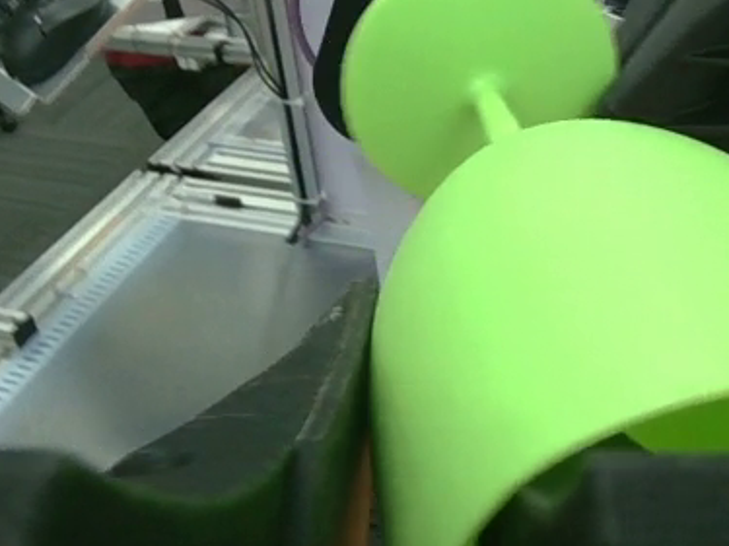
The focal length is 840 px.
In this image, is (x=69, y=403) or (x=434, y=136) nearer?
(x=434, y=136)

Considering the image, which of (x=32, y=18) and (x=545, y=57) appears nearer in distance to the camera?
(x=545, y=57)

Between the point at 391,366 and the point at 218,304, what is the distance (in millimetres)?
884

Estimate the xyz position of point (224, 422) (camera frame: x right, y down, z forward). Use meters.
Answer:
(-0.014, 0.015, 0.090)

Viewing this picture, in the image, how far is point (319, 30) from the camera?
89.6 cm

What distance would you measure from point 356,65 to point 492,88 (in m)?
0.035

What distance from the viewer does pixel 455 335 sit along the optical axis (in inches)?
3.75

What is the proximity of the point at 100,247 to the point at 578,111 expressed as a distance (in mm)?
945

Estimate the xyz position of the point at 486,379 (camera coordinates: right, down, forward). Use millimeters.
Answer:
(13, 11, 85)

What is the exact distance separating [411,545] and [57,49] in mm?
702

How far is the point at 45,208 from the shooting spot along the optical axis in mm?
2641

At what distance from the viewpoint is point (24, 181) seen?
2.783 meters

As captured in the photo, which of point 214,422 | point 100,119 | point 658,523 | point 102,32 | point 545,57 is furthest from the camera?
point 100,119

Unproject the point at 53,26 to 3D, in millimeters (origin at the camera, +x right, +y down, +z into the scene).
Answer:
(-253, -204, 703)

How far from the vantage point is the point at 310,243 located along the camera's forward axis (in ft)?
3.419

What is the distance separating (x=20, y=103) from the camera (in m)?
0.694

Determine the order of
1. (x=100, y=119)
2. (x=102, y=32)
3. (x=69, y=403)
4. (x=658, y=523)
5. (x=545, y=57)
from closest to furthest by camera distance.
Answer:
(x=658, y=523) < (x=545, y=57) < (x=102, y=32) < (x=69, y=403) < (x=100, y=119)

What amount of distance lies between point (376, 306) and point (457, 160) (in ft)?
0.322

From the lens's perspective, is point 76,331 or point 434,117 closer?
point 434,117

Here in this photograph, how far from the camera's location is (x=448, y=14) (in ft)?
0.670

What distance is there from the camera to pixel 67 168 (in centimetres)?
282.6

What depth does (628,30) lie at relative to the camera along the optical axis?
228 millimetres

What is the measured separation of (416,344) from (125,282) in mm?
966
